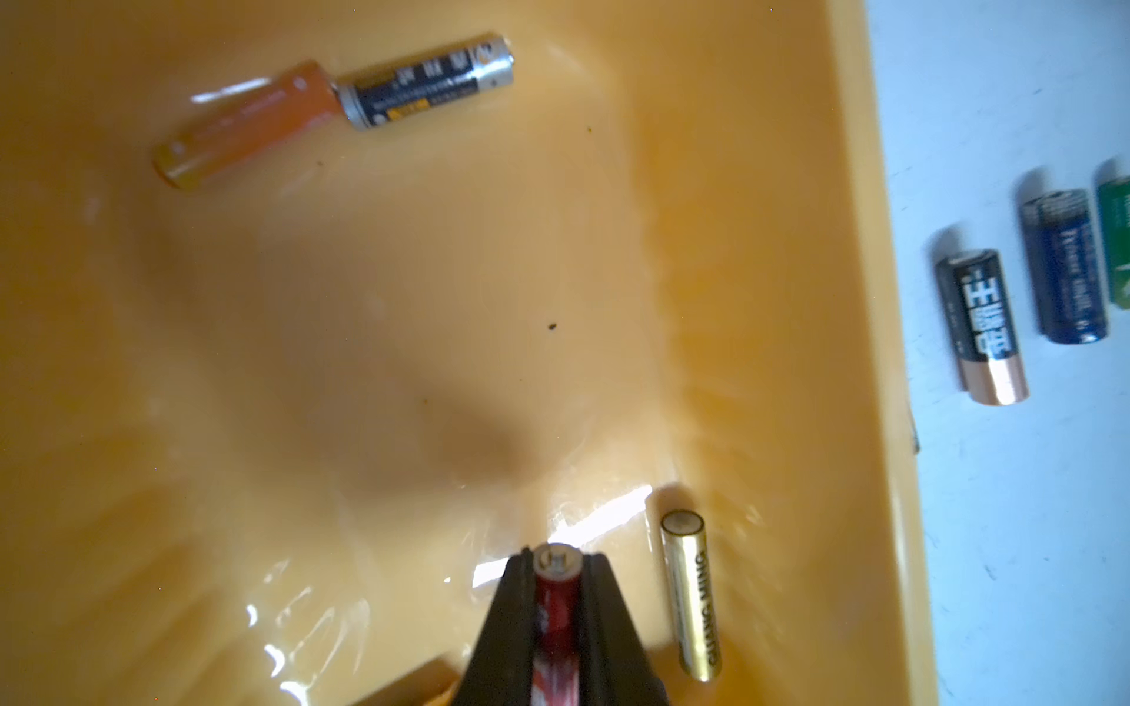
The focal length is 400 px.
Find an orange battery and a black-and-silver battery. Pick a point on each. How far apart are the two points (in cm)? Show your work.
Orange battery: at (292, 104), depth ≈ 9.3 cm
Black-and-silver battery: at (394, 94), depth ≈ 9.5 cm
Gap across the image ≈ 2.3 cm
Depth gap = 9.5 - 9.3 = 0.2 cm
Straight-line distance = sqrt(gap across the image^2 + depth gap^2) = sqrt(2.3^2 + 0.2^2) = 2.3 cm
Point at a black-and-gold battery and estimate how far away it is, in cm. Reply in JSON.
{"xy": [680, 525], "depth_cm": 12.1}
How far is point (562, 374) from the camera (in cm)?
11.8
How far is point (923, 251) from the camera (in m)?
0.132
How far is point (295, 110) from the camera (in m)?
0.093
